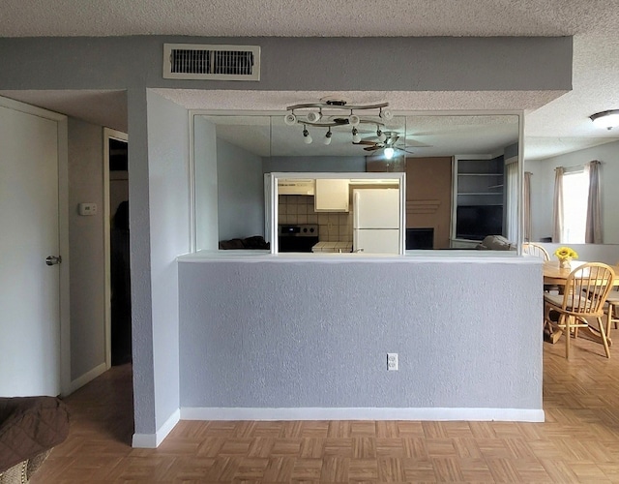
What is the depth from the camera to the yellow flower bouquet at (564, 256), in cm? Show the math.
Opposite edges: (554, 255), (578, 255)
Actual span across the view: about 24.8 cm
Span in the image = 578 - 554 = 24 px
Focal length: about 440 px
Depth = focal length * actual span / span in the image = 440 * 24.8 / 24 = 454.7 cm
